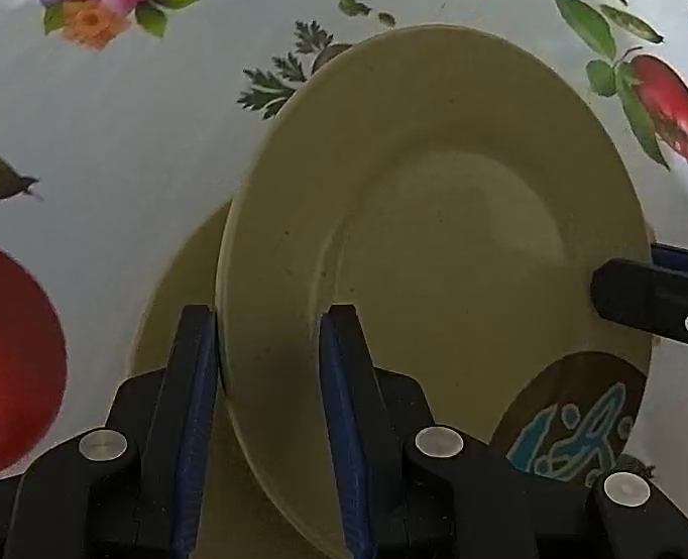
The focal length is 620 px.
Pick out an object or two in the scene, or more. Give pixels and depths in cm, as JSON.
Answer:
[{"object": "beige plate", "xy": [427, 218], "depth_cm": 16.4}, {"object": "patterned brown-and-blue dish", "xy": [569, 418], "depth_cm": 17.6}]

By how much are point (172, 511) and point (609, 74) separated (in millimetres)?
294

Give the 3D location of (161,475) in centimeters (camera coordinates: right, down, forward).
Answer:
(-2.3, 2.7, 7.8)

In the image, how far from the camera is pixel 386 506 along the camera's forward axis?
0.256 ft

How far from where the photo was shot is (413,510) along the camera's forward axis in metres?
0.078

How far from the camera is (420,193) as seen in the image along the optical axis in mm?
163

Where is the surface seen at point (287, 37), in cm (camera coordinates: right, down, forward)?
(-1.9, -8.6, 20.9)

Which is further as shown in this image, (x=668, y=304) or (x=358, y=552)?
(x=668, y=304)

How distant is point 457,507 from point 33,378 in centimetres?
11.8

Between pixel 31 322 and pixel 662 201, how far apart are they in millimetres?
267

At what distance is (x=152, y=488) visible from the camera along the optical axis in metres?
0.076

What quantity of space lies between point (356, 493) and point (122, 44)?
16.3cm

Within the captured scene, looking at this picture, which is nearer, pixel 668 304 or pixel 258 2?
pixel 668 304

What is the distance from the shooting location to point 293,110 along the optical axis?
13.8cm

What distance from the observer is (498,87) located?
17.5cm

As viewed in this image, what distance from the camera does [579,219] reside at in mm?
187

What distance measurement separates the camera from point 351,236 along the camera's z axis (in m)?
0.150

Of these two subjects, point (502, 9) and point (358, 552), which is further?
point (502, 9)
